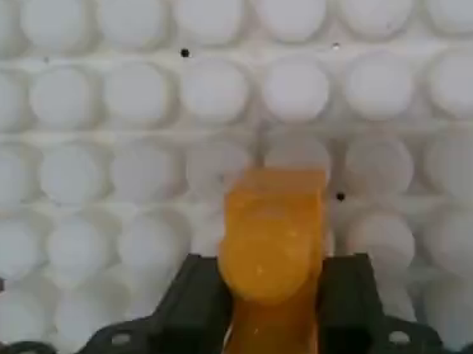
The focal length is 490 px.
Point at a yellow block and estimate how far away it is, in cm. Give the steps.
Position in the image: (271, 277)
Edge pixels: (227, 284), (318, 287)
Span in pixels = √((318 − 227)² + (287 − 284)²) = 91 px
Real span ≈ 2.3 cm
Depth = focal length × real span / span in pixels = 490 × 2.3 / 91 = 12.4 cm
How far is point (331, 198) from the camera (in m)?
0.21
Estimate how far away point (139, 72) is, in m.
0.19
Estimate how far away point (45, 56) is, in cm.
20.4
